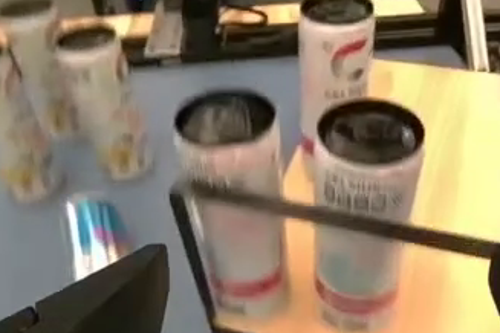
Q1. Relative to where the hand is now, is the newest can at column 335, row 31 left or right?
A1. right

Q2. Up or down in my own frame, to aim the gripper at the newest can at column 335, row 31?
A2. up

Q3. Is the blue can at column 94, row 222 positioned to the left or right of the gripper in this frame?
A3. left

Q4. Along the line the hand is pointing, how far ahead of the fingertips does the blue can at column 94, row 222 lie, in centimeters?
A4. around 27.8 cm

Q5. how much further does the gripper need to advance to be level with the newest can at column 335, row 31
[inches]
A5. around 10.6 in

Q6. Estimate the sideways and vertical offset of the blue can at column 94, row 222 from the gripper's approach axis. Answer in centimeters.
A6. 17.0 cm left / 11.7 cm down

